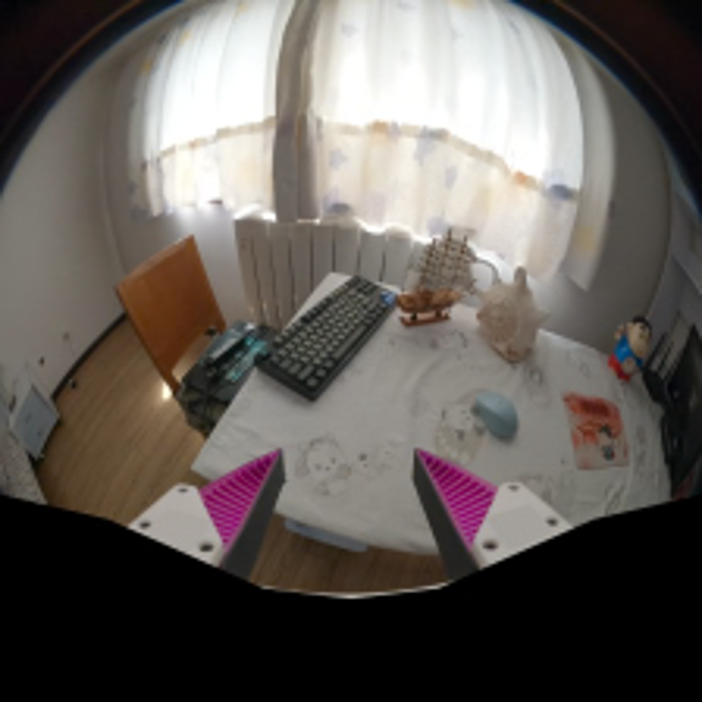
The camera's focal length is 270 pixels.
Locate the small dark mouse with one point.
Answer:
I can't tell, because I don't see any small dark mouse.
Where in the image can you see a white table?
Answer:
x=377, y=424
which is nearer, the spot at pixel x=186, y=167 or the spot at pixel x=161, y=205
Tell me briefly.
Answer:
Looks like the spot at pixel x=186, y=167.
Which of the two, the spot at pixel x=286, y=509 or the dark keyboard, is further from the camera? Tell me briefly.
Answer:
The dark keyboard sits farther back.
